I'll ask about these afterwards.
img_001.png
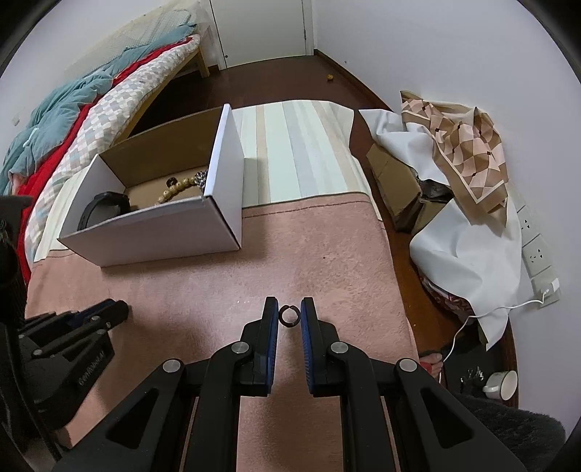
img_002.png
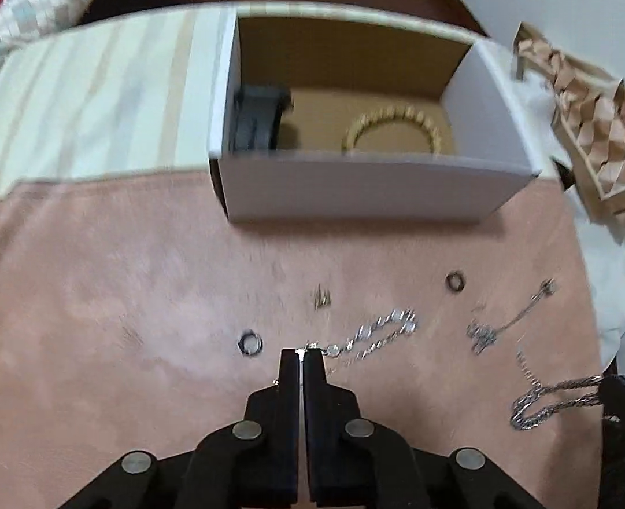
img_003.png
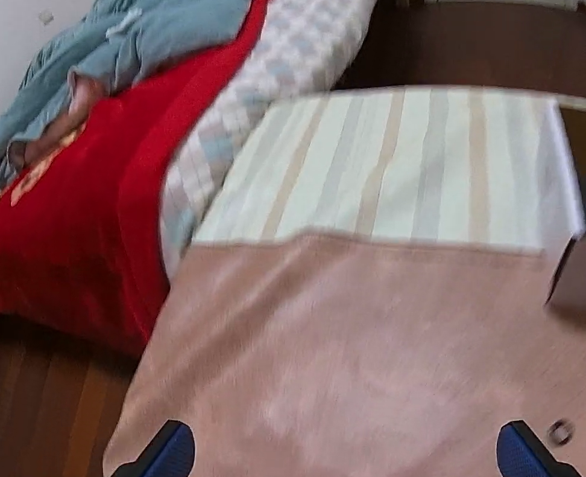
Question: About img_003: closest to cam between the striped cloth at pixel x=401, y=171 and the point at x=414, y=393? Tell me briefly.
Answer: It looks like the point at x=414, y=393 is nearer.

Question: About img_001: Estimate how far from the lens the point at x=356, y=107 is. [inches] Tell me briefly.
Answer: Depth: 41.0 inches.

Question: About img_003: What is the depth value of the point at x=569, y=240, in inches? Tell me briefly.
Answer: It's about 5.3 inches away.

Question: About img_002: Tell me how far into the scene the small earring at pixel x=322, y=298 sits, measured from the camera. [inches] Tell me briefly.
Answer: 8.1 inches.

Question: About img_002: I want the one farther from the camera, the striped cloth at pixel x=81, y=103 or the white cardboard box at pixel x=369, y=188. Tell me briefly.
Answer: The striped cloth, I'd say.

